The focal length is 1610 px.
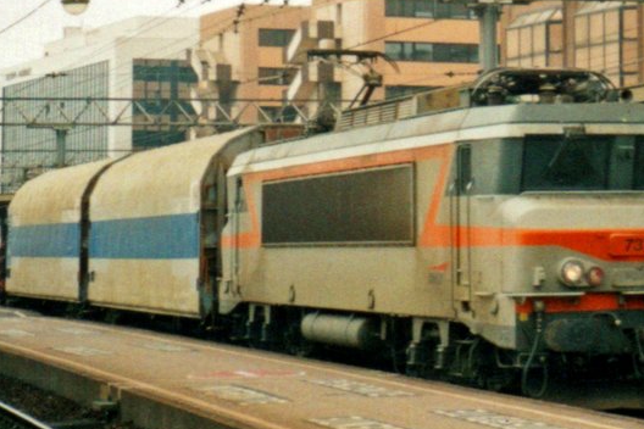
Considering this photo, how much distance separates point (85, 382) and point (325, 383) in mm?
3705

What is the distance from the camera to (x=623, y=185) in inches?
662

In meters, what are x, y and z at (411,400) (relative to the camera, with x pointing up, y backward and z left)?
(-1.84, -15.99, -0.89)

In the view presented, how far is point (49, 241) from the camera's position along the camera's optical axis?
39.6 m

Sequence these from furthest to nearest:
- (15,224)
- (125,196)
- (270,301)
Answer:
(15,224)
(125,196)
(270,301)

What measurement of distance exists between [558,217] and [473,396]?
2.00 metres

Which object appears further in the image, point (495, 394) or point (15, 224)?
point (15, 224)

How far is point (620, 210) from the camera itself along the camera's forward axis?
53.6ft

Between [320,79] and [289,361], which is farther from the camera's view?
[320,79]

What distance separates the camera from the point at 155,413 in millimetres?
16999

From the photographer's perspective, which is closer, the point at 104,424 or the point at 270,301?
the point at 104,424

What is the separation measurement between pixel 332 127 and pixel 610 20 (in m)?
57.9

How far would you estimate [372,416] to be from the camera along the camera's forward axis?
1459 cm

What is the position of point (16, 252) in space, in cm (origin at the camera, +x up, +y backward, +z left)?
(-102, -4401, 823)

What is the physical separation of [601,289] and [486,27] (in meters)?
10.8

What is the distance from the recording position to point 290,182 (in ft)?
72.3

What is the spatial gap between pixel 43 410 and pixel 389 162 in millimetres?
5883

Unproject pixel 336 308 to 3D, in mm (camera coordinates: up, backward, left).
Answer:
(-1201, -20532, -182)

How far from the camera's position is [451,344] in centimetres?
1773

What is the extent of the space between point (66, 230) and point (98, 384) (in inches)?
726

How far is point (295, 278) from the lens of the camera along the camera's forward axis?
21.9 meters

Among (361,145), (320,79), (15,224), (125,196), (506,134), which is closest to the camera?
(506,134)

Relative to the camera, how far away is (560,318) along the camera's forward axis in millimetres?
15763
